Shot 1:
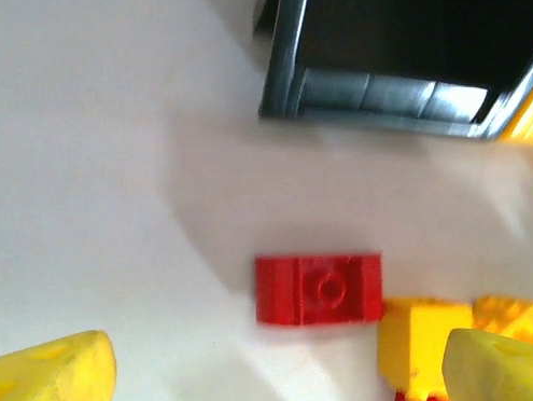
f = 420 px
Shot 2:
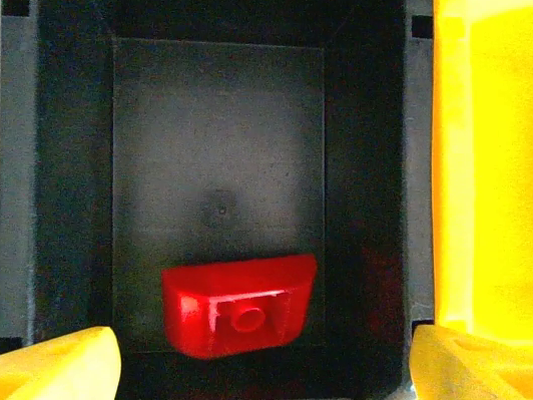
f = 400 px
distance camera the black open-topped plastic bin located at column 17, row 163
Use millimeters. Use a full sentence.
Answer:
The black open-topped plastic bin located at column 17, row 163 lies at roughly 97 millimeters from the camera.
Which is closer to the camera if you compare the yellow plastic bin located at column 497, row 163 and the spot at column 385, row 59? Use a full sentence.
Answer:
Comparing the yellow plastic bin located at column 497, row 163 with the spot at column 385, row 59, the nearer to the camera is the spot at column 385, row 59.
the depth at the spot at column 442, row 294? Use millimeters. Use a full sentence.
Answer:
The depth of the spot at column 442, row 294 is 114 millimeters.
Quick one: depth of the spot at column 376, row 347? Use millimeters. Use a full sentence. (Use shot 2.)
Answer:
The scene depth at the spot at column 376, row 347 is 132 millimeters.
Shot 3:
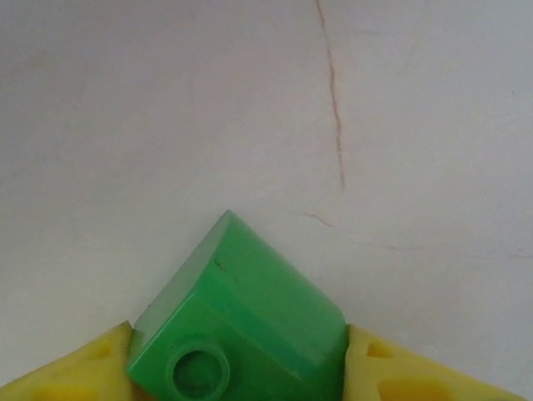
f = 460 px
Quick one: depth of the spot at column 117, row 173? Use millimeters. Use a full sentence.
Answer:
From the viewpoint of this photo, the spot at column 117, row 173 is 98 millimeters away.
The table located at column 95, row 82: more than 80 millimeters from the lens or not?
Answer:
yes
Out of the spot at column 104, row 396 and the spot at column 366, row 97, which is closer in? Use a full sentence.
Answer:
For the spot at column 104, row 396 versus the spot at column 366, row 97, closer to the camera is the spot at column 104, row 396.
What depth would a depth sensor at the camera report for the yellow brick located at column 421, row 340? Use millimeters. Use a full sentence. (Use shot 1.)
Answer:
The yellow brick located at column 421, row 340 appears at a camera distance of 189 millimeters.
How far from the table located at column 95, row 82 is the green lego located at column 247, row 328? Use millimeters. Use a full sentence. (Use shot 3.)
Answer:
The Euclidean distance from the green lego located at column 247, row 328 to the table located at column 95, row 82 measures 61 millimeters.
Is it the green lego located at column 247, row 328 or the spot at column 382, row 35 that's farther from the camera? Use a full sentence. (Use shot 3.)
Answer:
From the camera's viewpoint, the farther of the green lego located at column 247, row 328 and the spot at column 382, row 35 is the spot at column 382, row 35.
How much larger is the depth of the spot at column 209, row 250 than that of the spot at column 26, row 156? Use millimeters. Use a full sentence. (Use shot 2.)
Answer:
The spot at column 209, row 250 is farther from the camera than the spot at column 26, row 156 by 80 millimeters.
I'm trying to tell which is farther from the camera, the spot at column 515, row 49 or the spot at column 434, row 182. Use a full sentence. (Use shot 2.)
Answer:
Between the spot at column 515, row 49 and the spot at column 434, row 182, the object deeper in the scene is the spot at column 515, row 49.
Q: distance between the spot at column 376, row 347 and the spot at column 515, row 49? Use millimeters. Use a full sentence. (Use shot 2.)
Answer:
Measured in 3D, the distance from the spot at column 376, row 347 to the spot at column 515, row 49 is 156 millimeters.
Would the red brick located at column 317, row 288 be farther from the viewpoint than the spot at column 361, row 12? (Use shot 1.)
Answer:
no
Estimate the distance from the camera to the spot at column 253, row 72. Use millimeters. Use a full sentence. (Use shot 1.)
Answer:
The z-distance from the camera to the spot at column 253, row 72 is 215 millimeters.
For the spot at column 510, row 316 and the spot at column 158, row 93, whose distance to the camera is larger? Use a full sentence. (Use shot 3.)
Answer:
Comparing how far the spot at column 510, row 316 and the spot at column 158, row 93 are from the camera, the farther is the spot at column 510, row 316.
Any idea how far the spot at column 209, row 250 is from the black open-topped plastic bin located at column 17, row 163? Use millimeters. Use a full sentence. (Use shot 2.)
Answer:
The actual distance between the spot at column 209, row 250 and the black open-topped plastic bin located at column 17, row 163 is close to 94 millimeters.
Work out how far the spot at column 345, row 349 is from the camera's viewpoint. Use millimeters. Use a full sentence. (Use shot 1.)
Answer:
The depth of the spot at column 345, row 349 is 214 millimeters.
